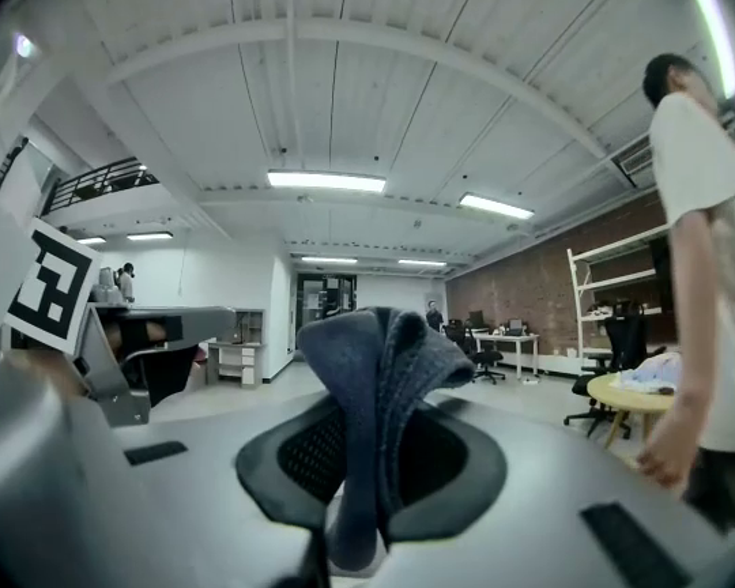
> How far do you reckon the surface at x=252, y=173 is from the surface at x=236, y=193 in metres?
0.47 m.
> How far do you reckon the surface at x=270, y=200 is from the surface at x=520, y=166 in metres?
3.27 m.
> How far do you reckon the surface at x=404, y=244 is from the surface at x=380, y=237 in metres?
0.68 m.
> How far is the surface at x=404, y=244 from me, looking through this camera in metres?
4.59 m.
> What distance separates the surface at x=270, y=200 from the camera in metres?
2.50 m.
